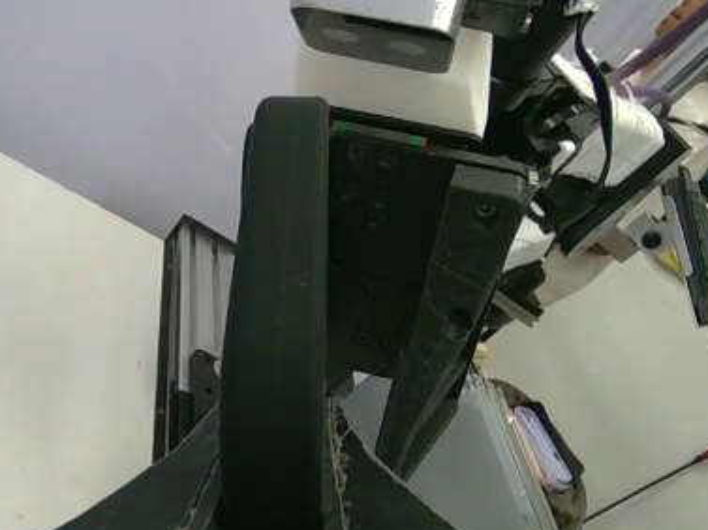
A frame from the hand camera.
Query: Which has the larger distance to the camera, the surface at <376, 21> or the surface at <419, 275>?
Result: the surface at <419, 275>
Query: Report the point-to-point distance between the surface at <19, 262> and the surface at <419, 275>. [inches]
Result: 18.7 inches
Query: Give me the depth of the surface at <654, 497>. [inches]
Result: 93.1 inches
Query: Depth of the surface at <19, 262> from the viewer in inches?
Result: 23.8 inches
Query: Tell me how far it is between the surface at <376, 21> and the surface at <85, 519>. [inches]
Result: 5.5 inches
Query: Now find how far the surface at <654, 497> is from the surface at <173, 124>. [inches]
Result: 85.0 inches
